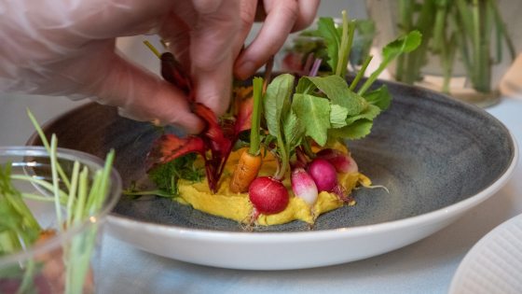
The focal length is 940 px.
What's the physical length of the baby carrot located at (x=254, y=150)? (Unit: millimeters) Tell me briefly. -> At its longest, the baby carrot located at (x=254, y=150) measures roughly 62 millimetres.
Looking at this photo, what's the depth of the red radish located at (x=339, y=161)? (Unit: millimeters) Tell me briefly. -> The z-distance from the camera to the red radish located at (x=339, y=161) is 533 millimetres.
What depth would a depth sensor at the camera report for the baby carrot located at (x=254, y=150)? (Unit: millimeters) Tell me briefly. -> The baby carrot located at (x=254, y=150) lies at roughly 504 millimetres from the camera.
